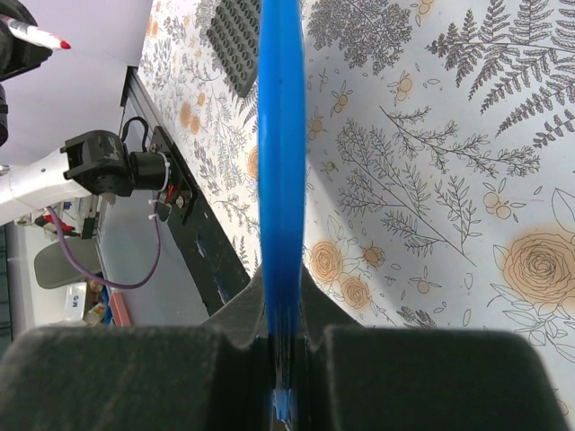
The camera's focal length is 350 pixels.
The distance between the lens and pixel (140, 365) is 32 millimeters.
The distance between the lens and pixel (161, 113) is 626 millimeters.
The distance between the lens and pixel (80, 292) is 2195 millimeters.
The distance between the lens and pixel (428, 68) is 246 millimeters.
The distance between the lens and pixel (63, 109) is 737 millimeters.
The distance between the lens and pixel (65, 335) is 34 millimeters.
